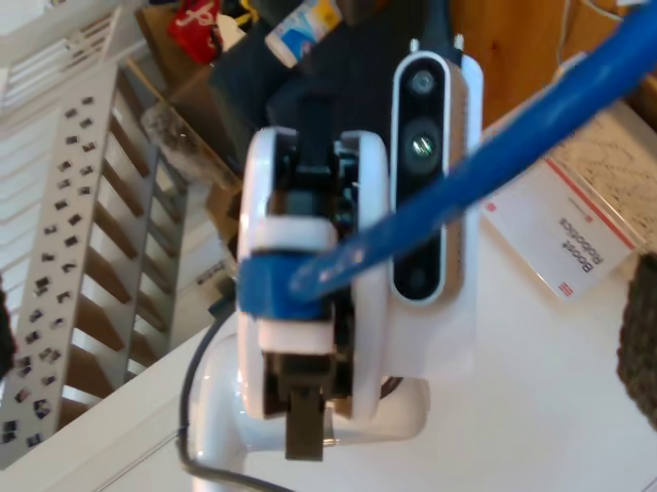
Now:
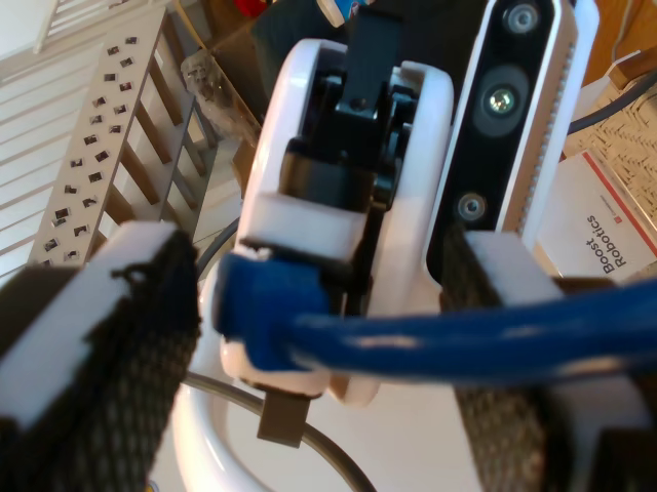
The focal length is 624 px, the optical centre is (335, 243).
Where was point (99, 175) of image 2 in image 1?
[74, 239]
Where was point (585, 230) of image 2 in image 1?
[559, 233]
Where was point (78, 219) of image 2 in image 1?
[59, 286]
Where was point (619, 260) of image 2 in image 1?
[596, 258]
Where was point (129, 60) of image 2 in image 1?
[89, 121]
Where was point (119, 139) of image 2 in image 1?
[90, 200]
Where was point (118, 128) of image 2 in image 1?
[87, 189]
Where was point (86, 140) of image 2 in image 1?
[57, 206]
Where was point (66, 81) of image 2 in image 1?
[28, 150]
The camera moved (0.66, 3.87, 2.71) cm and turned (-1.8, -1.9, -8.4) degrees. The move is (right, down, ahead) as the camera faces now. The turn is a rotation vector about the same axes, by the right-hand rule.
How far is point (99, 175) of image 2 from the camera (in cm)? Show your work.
In image 1: (74, 239)
Lens distortion: small
With the camera's turn undone = (74, 239) rotated by (1.8, 1.9, 8.4) degrees = (102, 183)
Disparity in y = 183 − 175 = 8 px, too small to triangulate
Estimated depth ≈ 320.6 cm
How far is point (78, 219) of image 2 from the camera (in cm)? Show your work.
In image 1: (59, 286)
Lens distortion: small
With the camera's turn undone = (59, 286) rotated by (1.8, 1.9, 8.4) degrees = (82, 227)
Disparity in y = 227 − 219 = 8 px, too small to triangulate
Estimated depth ≈ 310.5 cm
